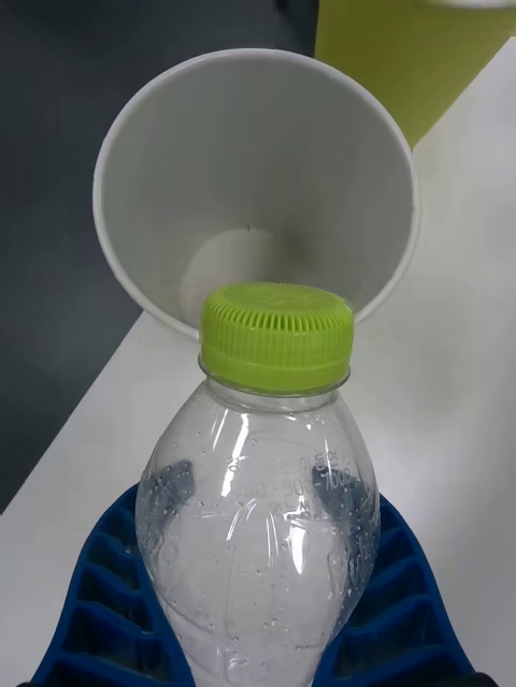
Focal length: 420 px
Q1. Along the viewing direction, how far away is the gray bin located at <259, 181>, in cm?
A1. Estimated at 41.9 centimeters.

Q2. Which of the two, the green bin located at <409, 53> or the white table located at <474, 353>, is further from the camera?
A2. the white table

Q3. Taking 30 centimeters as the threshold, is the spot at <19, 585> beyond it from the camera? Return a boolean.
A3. true

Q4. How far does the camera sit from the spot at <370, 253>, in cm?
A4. 33.3 centimeters or so.

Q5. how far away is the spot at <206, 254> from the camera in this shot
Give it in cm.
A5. Maybe 49.6 centimeters.

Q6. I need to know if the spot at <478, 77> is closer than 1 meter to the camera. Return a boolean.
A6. true

